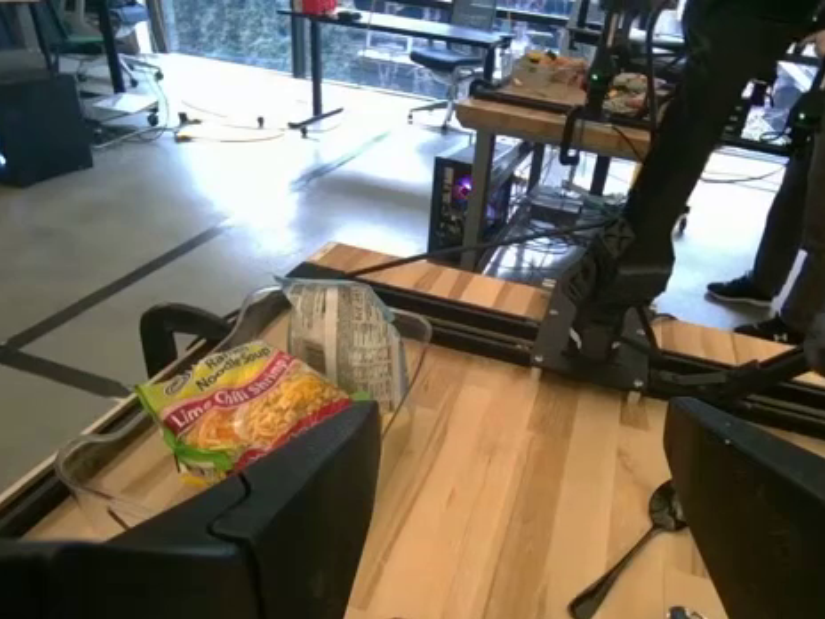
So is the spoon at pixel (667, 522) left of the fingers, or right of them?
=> Hmm, right.
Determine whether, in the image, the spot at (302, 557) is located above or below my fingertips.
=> The spot at (302, 557) appears below the fingertips in the image.
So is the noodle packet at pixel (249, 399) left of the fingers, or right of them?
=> Hmm, left.
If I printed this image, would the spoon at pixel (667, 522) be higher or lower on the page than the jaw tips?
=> In the image, the spoon at pixel (667, 522) appears lower than the jaw tips.
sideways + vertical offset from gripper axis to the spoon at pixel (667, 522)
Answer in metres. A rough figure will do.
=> The sideways and vertical offset from the gripper's axis to the spoon at pixel (667, 522) is 0.14 m to the right and 0.26 m down.
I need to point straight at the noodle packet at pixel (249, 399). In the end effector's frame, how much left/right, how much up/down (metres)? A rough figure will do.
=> Move the gripper 0.18 m to the left and 0.14 m down.
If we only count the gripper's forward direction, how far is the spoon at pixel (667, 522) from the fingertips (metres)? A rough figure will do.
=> Approx. 0.30 m.
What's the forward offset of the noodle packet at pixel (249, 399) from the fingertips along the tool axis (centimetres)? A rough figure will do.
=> 28 cm in the pointing direction.
